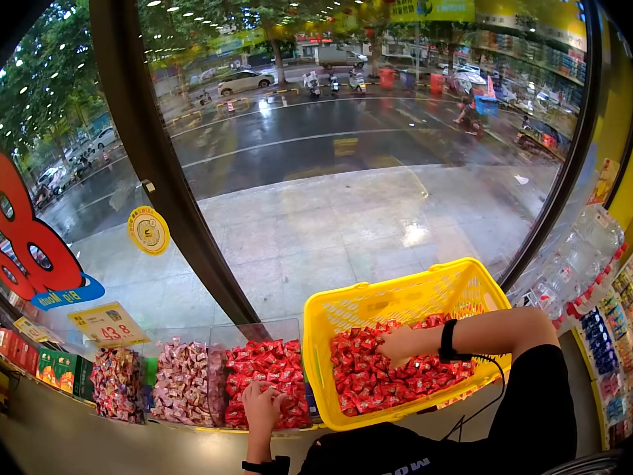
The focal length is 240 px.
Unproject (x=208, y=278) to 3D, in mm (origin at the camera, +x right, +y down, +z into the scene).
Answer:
(-273, 102, 563)

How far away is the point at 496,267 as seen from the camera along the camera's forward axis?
6.412 ft

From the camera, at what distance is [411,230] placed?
92.80 inches

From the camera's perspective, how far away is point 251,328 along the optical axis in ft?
2.41

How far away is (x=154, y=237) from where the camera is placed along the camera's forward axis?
336 millimetres

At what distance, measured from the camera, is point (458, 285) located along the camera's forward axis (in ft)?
1.94

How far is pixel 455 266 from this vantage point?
0.53 meters

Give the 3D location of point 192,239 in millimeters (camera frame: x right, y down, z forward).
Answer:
(-270, 3, 479)

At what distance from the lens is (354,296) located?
540 mm

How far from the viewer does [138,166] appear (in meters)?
0.33

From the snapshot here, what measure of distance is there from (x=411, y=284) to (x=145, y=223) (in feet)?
1.90

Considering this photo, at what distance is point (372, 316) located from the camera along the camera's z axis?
0.61 metres

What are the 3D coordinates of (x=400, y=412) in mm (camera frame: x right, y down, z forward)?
(150, 312, 331)
